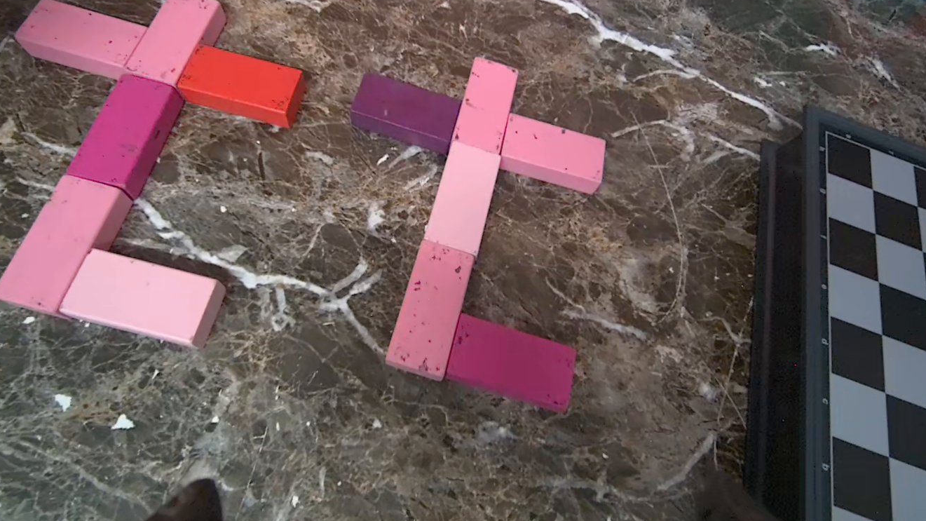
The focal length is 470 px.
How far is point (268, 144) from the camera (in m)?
0.268
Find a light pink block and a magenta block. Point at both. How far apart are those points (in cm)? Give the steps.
Light pink block: pixel (431, 306), depth: about 23.3 cm
Magenta block: pixel (501, 362), depth: about 22.8 cm
Gap in the image plane: about 4.2 cm
Depth gap = 23.3 - 22.8 = 0.5 cm
Distance = sqrt(gap in the image plane^2 + depth gap^2) = sqrt(4.2^2 + 0.5^2) = 4.2 cm
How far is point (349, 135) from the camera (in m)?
0.277
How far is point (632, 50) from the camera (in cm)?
33.4
